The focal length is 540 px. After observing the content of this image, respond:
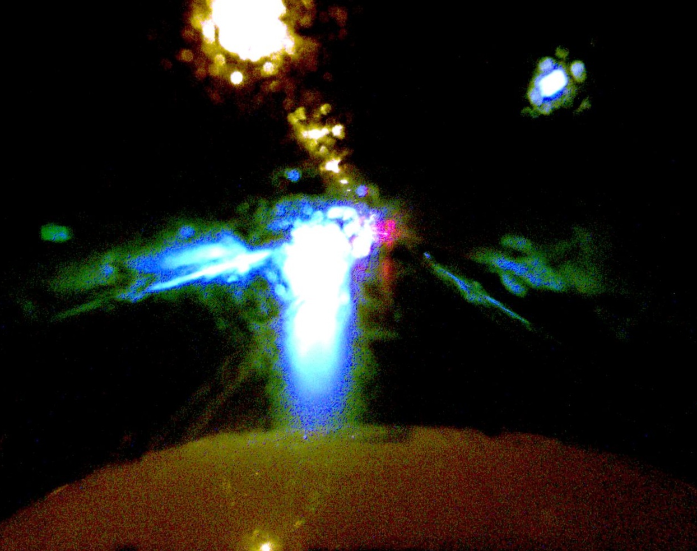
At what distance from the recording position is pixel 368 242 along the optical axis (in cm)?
2652

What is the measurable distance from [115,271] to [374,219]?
1448 cm

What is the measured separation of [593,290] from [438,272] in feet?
24.8

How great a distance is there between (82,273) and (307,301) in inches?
219

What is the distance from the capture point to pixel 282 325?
8400mm

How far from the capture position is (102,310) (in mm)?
10197

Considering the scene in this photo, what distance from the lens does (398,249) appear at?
87.2ft

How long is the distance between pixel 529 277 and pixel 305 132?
412 inches

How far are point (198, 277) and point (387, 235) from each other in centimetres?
1221

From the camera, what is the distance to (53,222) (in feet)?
38.1

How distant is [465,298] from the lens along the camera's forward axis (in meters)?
10.6

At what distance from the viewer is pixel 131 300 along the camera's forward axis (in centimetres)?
1155

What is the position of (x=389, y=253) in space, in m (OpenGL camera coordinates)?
(2.00, 1.08, -26.53)

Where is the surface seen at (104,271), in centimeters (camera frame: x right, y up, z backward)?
(-595, 12, -1347)

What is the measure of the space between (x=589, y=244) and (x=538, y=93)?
2.70 meters

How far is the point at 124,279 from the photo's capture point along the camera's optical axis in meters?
14.4

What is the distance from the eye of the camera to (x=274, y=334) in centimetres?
766

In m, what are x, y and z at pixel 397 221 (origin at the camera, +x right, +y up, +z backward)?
(2.40, 2.60, -26.38)
